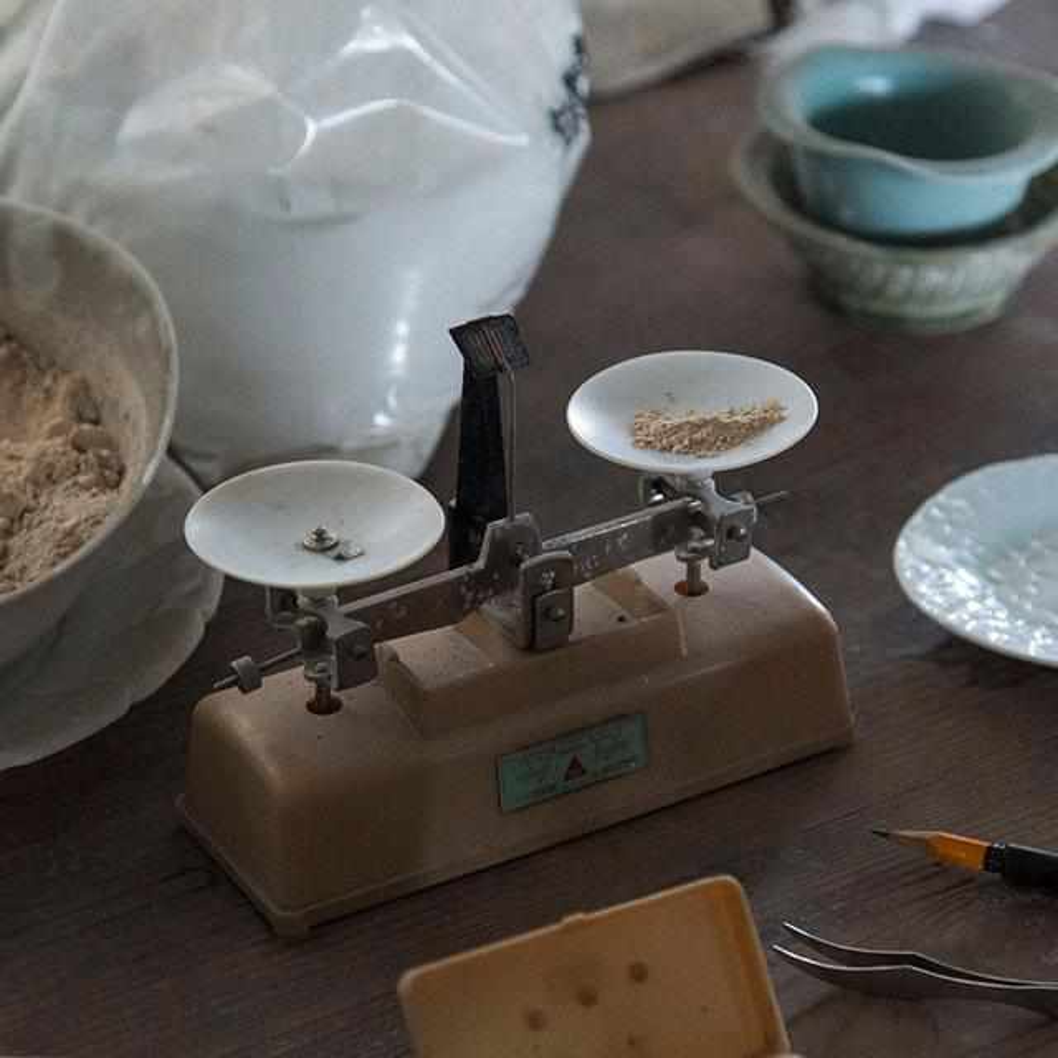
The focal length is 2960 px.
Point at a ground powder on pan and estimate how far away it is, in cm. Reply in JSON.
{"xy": [703, 428], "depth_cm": 85.0}
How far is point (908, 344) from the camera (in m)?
1.122
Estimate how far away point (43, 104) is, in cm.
95.6
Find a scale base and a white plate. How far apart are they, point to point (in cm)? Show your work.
Scale base: pixel (511, 736), depth ≈ 84.8 cm
White plate: pixel (306, 503), depth ≈ 82.5 cm
Offset in the image plane ≈ 8.8 cm
Depth offset = 84.8 − 82.5 = 2.3 cm
Distance = √(offset in the image plane² + depth offset²) = √(8.8² + 2.3²) = 9.1 cm
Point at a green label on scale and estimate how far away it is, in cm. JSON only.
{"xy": [572, 762], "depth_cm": 85.9}
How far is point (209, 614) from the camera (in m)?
0.959
